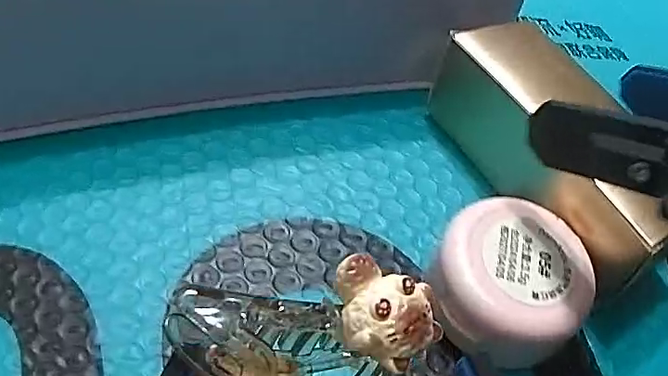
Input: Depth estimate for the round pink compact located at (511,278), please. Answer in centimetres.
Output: About 14.8 centimetres.
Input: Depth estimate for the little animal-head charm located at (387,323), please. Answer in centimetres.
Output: About 10.1 centimetres.
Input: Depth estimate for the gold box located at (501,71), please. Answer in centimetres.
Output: About 17.9 centimetres.
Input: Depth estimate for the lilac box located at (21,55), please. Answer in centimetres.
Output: About 15.6 centimetres.
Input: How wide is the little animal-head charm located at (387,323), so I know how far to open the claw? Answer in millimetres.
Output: About 21 millimetres.
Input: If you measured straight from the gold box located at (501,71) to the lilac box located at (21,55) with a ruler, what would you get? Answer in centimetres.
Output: About 15.5 centimetres.
